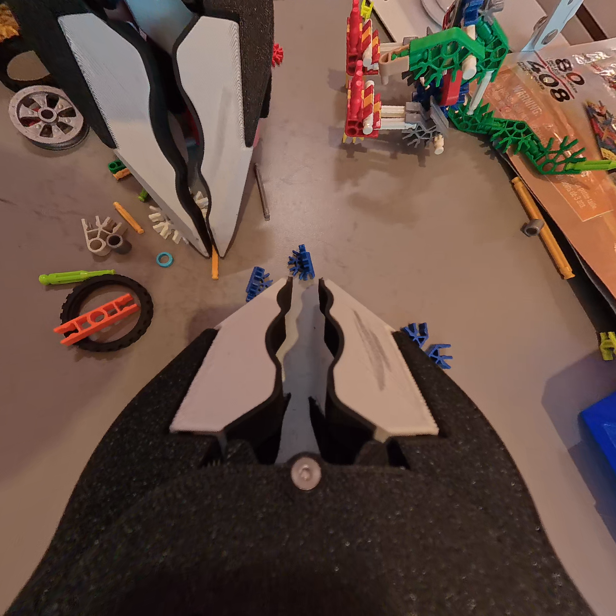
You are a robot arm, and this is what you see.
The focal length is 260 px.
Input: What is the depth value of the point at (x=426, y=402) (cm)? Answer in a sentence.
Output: The point at (x=426, y=402) lies at roughly 7.0 cm from the camera.
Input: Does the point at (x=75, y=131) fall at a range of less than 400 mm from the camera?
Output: Yes
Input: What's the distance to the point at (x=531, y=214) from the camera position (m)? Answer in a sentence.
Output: The estimated depth of the point at (x=531, y=214) from the camera is 0.197 m.
